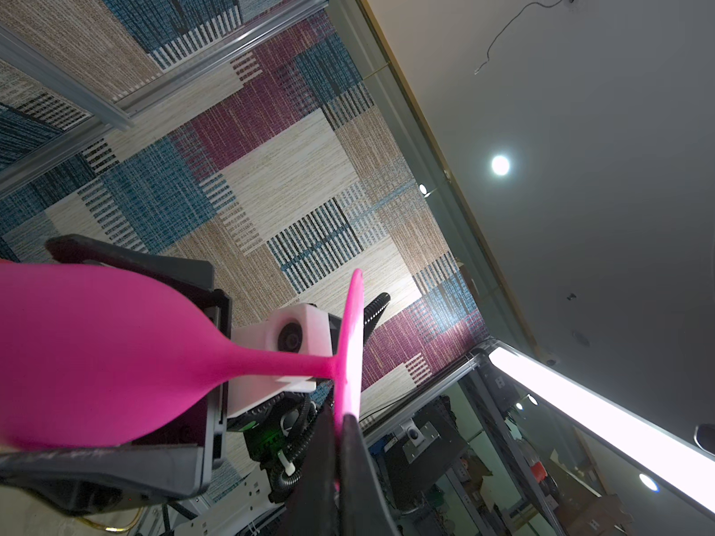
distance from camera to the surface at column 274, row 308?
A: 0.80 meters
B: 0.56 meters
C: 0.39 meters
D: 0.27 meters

A

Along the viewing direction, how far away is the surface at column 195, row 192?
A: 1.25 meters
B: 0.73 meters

B

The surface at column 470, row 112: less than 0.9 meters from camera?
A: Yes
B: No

B

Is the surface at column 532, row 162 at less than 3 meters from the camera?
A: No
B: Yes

B

